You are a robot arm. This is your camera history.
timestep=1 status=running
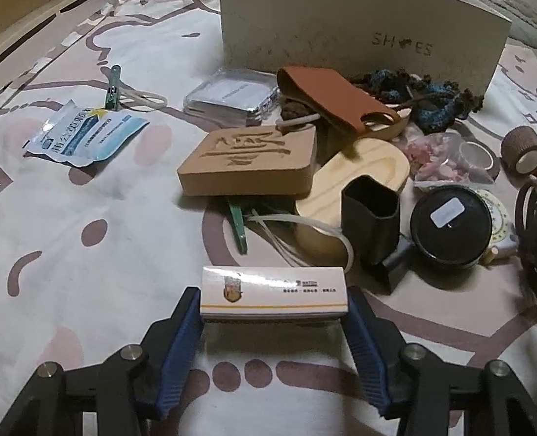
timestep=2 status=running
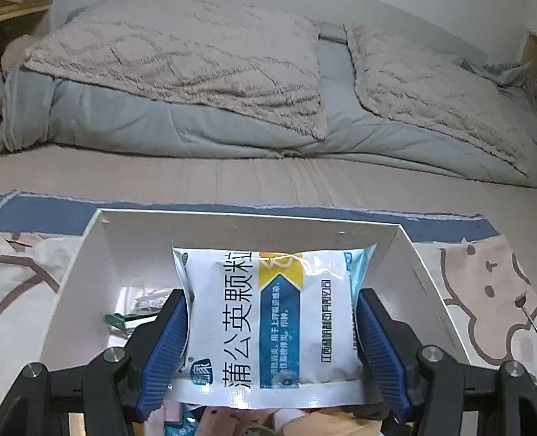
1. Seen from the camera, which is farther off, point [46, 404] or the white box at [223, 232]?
The white box at [223, 232]
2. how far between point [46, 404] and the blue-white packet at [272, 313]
8.3 cm
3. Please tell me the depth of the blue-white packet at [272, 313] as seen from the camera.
10.8 cm
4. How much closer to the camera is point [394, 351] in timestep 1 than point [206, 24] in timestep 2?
55.6 cm
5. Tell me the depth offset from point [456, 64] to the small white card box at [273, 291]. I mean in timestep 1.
-13.9 cm
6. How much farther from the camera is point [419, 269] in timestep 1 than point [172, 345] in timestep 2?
6.0 cm
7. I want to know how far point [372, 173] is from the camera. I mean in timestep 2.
65.2 cm
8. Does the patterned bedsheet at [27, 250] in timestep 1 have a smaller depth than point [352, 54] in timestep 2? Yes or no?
Yes
